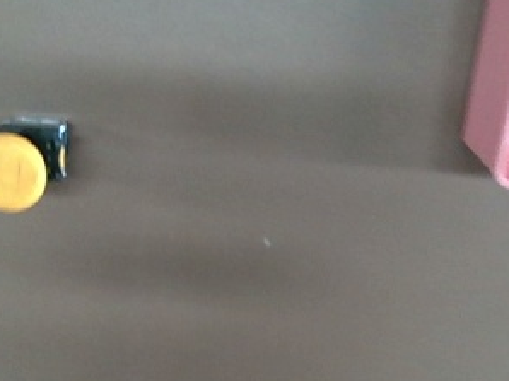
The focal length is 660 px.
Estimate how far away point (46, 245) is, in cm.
42.2
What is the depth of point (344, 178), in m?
0.406
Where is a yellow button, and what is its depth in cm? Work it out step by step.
Position in the image: (7, 168)
Endpoints: (6, 134), (6, 211)
Apparent size = 211 − 134 = 77 px
Physical size ≈ 3.8 cm
Depth = focal length × physical size ÷ apparent size = 660 × 3.8 ÷ 77 = 32.6 cm
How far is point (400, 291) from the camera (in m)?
0.433
